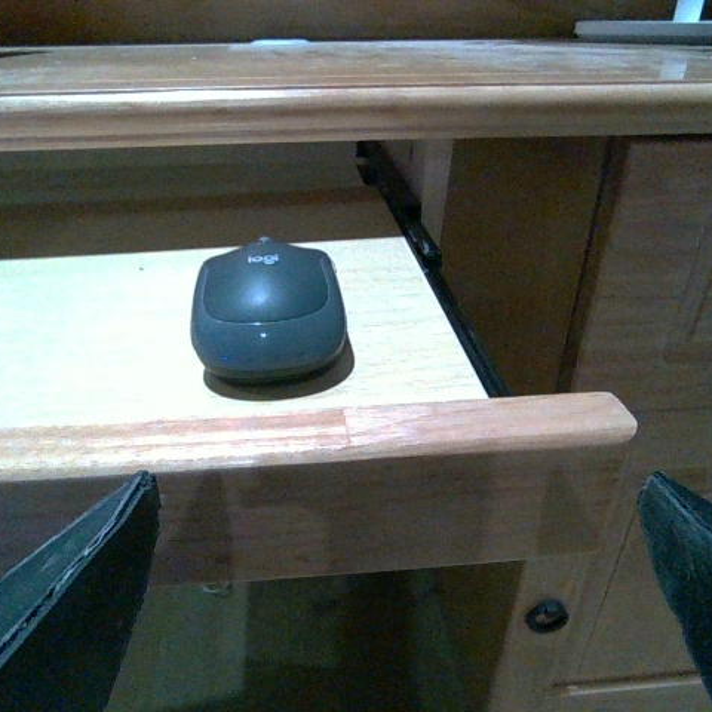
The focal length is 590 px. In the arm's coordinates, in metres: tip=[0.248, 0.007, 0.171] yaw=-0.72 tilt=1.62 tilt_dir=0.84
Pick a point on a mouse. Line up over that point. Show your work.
Mouse: at (267, 312)
Where the gripper would land: (390, 690)
Error right in the image ≈ -0.036 m
Error up in the image ≈ 0.115 m
Image right, in the arm's axes = (cos(yaw), sin(yaw)) = (cos(-0.72), sin(-0.72)) = (0.752, -0.659)
Image up, in the arm's axes = (-sin(yaw), cos(yaw)) = (0.659, 0.752)
Move = error right × image right + error up × image up = -0.036 × (0.752, -0.659) + 0.115 × (0.659, 0.752) = (0.049, 0.110) m
New position = tip + move = (0.248, 0.007) + (0.049, 0.110) = (0.297, 0.117) m
Length of the move = √(0.049² + 0.110²) = 0.120 m
Lined up before moving (within 0.02 m)? 0.120 ≥ 0.02, so no
